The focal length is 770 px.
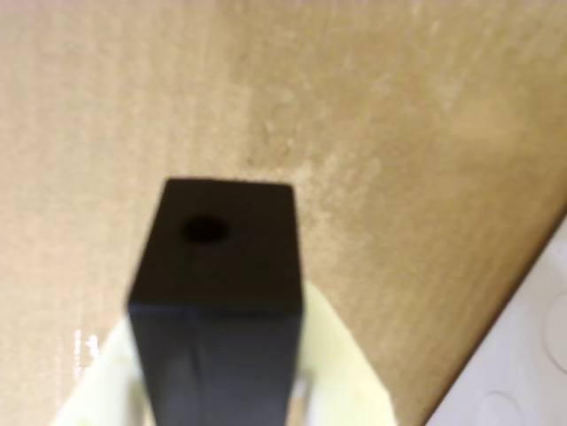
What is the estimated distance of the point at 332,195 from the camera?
0.461 ft

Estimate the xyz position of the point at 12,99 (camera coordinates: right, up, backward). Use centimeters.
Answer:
(-4.7, 1.8, -13.1)

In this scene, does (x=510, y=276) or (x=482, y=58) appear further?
(x=510, y=276)

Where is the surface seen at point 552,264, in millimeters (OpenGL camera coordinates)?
(53, -12, -147)

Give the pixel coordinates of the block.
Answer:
[217, 293]

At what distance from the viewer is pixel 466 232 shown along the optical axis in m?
0.15

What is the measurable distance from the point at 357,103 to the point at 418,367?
0.231ft

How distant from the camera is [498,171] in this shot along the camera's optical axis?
0.460 feet

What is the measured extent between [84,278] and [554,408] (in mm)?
95

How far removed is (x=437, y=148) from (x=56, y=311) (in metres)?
0.08

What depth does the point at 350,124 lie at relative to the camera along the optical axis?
133mm

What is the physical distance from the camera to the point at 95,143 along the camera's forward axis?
135mm

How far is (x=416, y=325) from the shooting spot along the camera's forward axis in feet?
0.53

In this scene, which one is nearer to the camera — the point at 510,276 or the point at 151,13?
the point at 151,13

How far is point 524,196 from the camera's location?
14.4 cm

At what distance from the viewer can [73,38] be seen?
0.13 metres

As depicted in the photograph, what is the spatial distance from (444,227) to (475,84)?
30 mm
